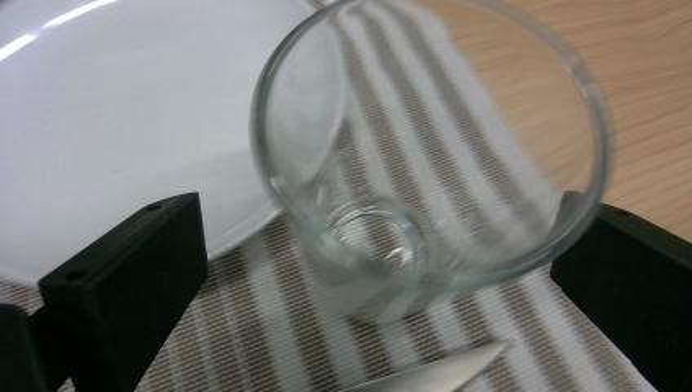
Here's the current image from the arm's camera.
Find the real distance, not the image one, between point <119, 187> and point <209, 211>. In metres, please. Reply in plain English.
~0.048 m

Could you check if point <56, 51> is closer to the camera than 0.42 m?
yes

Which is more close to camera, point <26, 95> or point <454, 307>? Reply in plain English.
point <454, 307>

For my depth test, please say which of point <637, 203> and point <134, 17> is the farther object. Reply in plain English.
Point <134, 17>, it's more distant.

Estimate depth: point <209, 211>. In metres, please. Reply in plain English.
That's 0.162 m.

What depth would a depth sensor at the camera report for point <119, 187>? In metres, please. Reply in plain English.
I'd estimate 0.168 m.

